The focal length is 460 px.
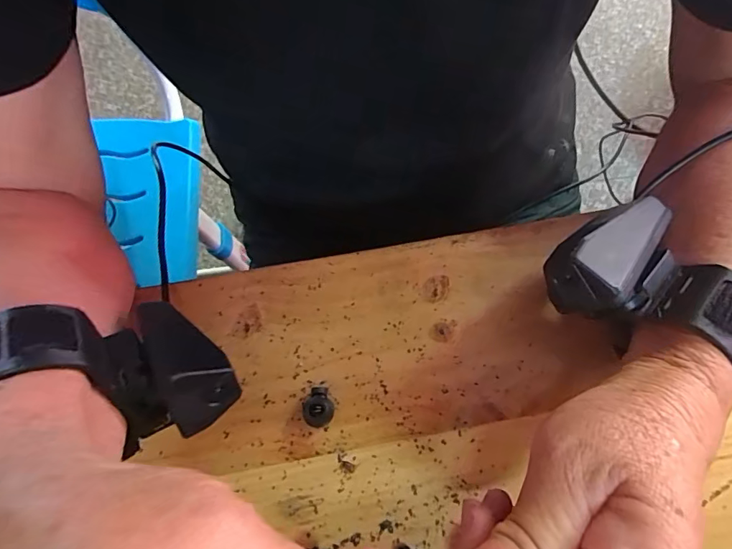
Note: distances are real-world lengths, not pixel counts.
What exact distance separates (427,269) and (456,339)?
0.144ft

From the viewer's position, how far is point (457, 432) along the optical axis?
23.8 cm

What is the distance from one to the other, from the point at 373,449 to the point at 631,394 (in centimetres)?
13.2

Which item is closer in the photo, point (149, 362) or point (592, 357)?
point (149, 362)

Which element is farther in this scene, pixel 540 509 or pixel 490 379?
pixel 490 379

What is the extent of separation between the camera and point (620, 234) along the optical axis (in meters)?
0.189

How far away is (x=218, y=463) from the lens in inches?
9.76

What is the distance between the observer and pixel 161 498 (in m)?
0.116

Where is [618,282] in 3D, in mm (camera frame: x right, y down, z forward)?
(102, 3, 179)

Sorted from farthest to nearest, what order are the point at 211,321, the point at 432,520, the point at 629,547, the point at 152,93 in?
1. the point at 152,93
2. the point at 211,321
3. the point at 432,520
4. the point at 629,547

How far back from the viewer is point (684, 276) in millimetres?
189

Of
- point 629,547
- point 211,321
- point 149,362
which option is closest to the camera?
point 629,547

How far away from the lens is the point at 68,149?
0.876ft

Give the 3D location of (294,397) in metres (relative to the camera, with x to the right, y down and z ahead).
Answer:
(-0.038, 0.066, 0.254)

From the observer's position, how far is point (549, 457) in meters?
0.145

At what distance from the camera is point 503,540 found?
0.454ft

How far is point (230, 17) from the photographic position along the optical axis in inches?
12.79

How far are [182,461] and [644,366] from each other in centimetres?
22.6

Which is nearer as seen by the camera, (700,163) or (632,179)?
(700,163)

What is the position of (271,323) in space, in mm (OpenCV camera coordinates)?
(-53, 27, 268)

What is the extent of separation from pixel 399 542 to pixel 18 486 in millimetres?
165

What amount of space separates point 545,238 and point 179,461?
0.765ft

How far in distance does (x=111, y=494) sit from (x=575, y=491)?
127 millimetres
